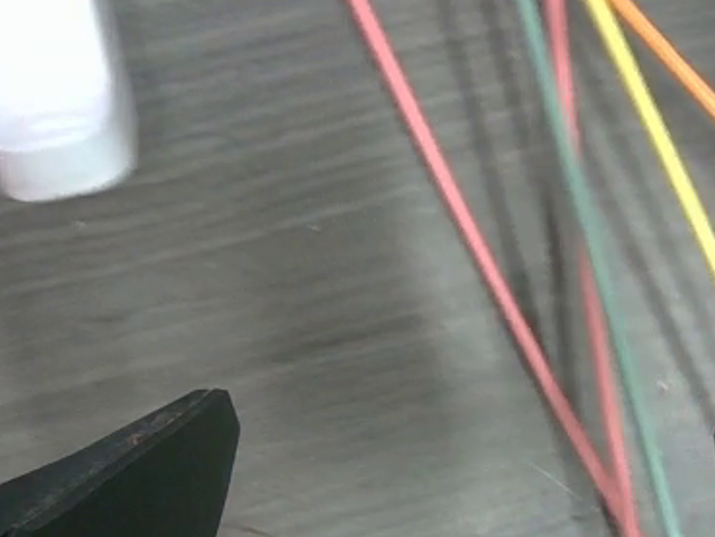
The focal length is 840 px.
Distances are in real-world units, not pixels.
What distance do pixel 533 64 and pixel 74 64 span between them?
0.11 metres

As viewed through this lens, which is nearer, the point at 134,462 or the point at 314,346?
the point at 134,462

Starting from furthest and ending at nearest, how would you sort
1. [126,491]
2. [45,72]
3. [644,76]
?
[644,76] → [45,72] → [126,491]

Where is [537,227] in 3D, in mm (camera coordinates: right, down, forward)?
(49, -11, 222)

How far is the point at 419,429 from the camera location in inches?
8.77

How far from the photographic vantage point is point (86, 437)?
223 mm

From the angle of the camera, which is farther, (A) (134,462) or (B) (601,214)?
(B) (601,214)

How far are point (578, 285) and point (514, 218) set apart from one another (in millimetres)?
25

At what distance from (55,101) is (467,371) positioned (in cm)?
11.8

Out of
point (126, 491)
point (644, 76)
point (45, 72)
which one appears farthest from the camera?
point (644, 76)

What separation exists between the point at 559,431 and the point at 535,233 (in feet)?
0.18

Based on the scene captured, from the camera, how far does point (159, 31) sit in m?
0.22

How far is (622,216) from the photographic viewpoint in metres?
0.22

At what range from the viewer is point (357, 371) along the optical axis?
223 mm

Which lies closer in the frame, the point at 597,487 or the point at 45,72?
the point at 45,72

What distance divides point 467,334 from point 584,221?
44 millimetres

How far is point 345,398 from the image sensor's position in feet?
0.73

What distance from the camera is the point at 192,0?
222 mm

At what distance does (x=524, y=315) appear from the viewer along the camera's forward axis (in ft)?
0.73

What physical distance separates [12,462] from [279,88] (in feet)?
0.38

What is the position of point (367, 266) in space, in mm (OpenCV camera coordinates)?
(3, 0, 223)

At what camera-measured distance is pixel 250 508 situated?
0.22 metres

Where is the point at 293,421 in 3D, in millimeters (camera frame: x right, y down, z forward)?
(-16, 40, 223)
